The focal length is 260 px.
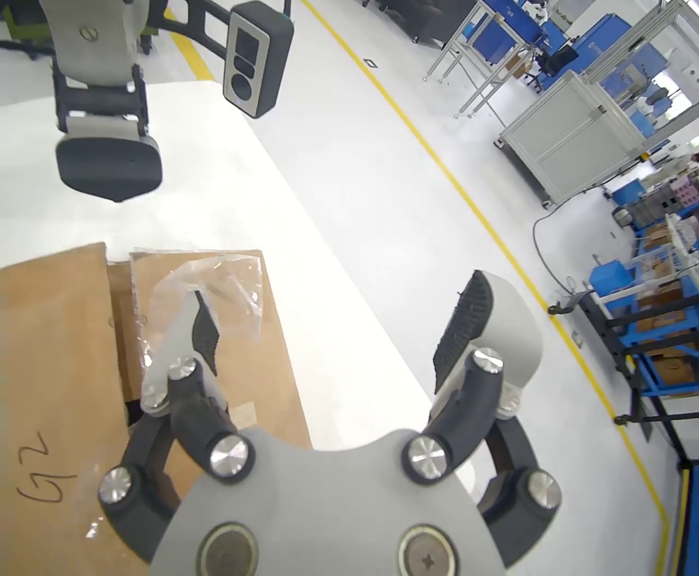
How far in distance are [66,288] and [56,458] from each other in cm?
12.1

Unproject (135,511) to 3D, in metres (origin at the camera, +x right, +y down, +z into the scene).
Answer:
(-0.047, 0.053, 0.057)

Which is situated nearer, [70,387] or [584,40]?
[70,387]

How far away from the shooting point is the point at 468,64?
133.75 inches

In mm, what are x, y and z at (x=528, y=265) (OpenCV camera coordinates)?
(1545, -141, 2014)

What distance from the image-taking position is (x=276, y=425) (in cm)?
23.1

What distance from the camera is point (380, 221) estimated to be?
1.50 metres

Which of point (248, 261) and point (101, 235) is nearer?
point (248, 261)

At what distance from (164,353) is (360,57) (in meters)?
2.88

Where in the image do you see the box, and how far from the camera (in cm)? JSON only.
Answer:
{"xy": [50, 355], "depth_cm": 17.8}

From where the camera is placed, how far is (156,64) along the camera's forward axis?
1254mm

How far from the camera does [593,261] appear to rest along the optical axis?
2716mm

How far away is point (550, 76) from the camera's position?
14.620 ft

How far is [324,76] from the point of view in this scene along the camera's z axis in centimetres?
182.3

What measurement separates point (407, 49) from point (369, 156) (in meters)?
2.09

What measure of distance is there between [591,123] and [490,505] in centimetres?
335.5

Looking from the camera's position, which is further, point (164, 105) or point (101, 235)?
point (164, 105)

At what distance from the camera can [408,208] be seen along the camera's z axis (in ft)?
5.40

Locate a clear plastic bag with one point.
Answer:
[229, 288]
